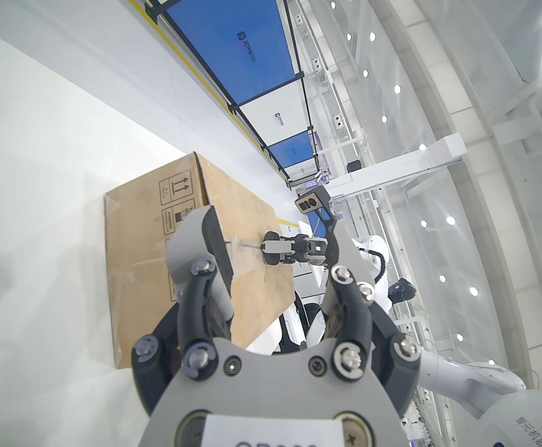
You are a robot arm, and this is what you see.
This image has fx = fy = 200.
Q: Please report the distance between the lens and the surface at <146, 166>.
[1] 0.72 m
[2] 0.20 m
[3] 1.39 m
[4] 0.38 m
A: [4] 0.38 m
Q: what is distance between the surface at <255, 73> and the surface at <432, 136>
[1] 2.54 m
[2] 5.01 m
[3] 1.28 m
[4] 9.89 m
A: [2] 5.01 m
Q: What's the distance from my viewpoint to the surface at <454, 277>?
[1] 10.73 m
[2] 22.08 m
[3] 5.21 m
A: [3] 5.21 m
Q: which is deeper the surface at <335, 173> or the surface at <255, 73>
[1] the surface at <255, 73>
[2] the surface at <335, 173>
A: [2] the surface at <335, 173>
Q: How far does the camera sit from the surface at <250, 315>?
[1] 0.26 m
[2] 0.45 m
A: [1] 0.26 m
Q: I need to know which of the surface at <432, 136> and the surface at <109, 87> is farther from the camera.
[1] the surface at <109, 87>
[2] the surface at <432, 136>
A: [2] the surface at <432, 136>
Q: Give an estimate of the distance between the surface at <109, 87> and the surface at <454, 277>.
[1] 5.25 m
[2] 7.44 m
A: [2] 7.44 m
